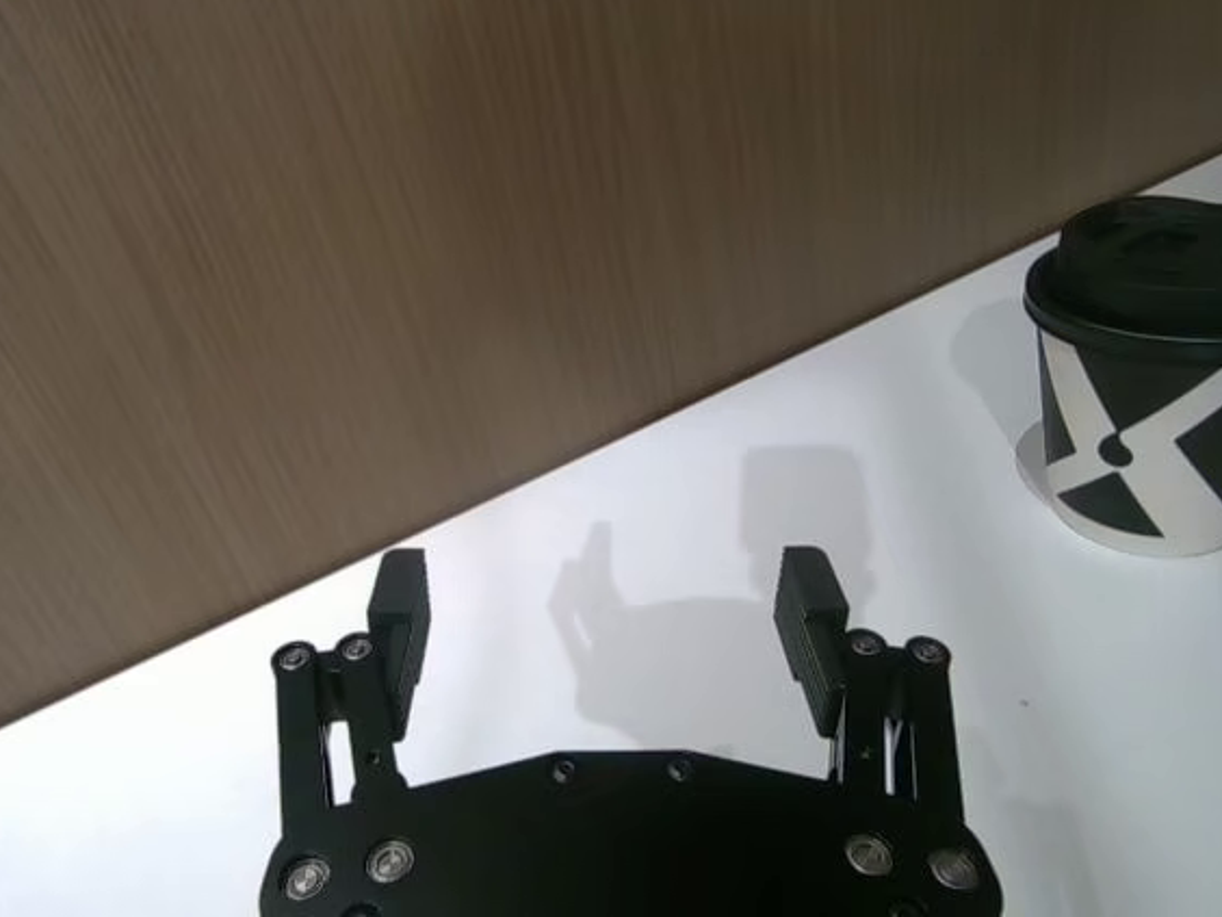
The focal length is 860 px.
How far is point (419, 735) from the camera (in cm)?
28.1
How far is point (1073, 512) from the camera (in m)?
0.308
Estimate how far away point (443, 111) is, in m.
0.337
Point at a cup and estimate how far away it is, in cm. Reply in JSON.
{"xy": [1149, 293], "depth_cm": 24.7}
